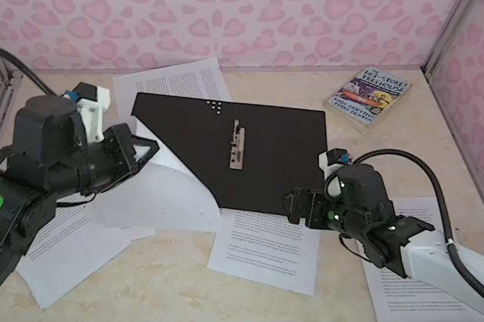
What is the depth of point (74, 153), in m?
0.552
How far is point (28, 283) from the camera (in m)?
0.863
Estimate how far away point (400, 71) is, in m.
1.248
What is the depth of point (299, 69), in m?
1.253
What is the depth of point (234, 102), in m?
1.168
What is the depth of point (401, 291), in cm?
85.4
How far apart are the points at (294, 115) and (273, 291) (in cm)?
44.8
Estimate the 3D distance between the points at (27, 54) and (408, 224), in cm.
101.8
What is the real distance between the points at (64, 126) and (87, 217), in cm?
51.4
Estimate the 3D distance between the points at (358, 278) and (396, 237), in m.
0.276
